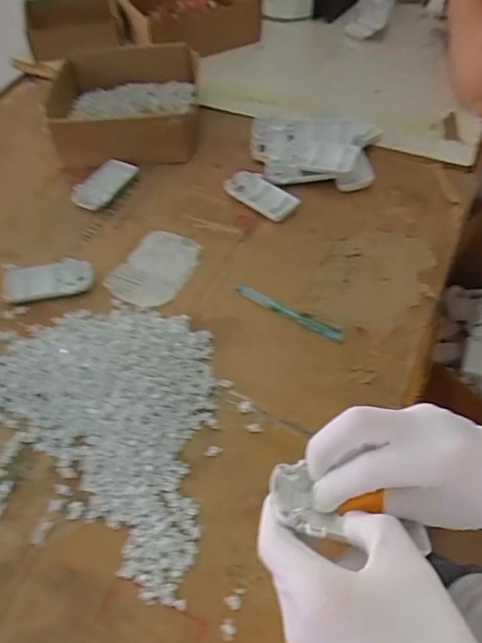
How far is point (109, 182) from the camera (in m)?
0.644
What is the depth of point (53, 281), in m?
0.554
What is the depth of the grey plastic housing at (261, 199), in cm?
62.7
